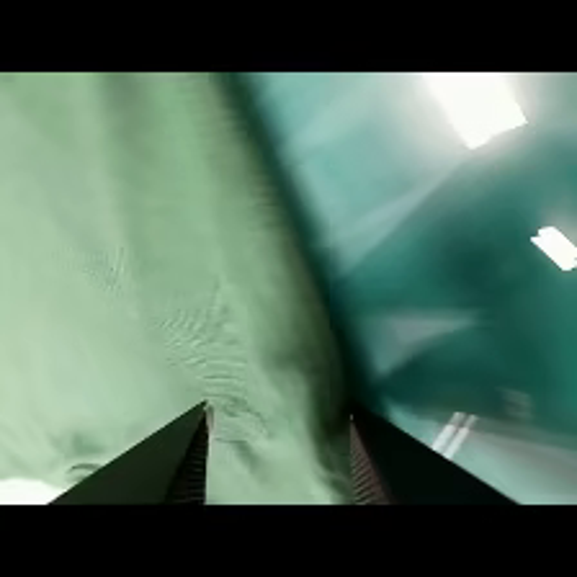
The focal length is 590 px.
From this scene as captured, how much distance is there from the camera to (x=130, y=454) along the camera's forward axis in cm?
15.1

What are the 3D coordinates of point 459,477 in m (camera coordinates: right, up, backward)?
(0.048, -0.036, -0.136)

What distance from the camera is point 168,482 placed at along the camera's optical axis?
0.469 ft

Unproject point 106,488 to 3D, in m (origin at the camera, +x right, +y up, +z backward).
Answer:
(-0.033, -0.038, -0.134)

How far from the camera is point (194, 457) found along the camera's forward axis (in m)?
0.171

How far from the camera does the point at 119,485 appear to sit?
0.135 meters

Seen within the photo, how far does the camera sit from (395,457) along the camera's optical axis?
0.494 feet

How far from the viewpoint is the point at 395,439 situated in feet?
0.525

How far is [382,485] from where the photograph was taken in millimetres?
151

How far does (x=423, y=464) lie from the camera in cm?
14.4

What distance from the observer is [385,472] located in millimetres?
149
